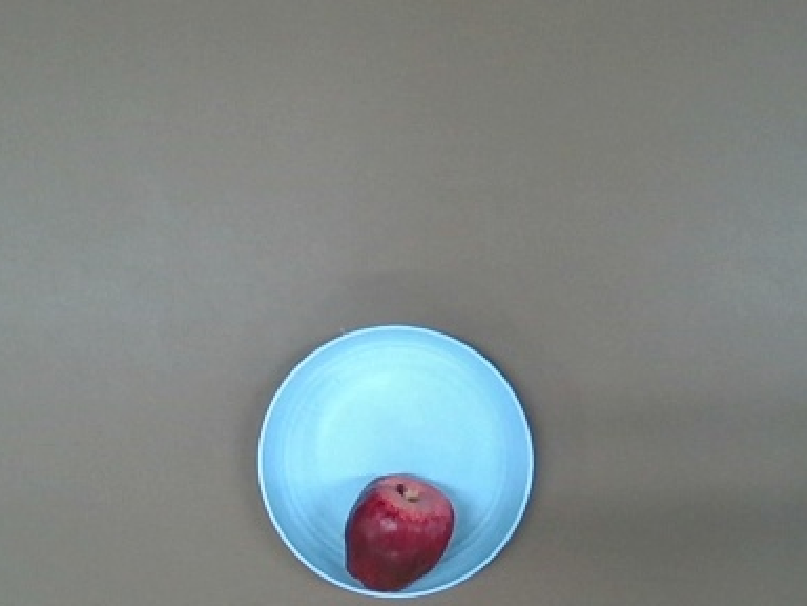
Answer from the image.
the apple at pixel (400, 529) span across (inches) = 2.7
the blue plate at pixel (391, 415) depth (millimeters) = 606
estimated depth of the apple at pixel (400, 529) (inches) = 22.0
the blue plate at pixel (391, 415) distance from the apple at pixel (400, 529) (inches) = 3.6
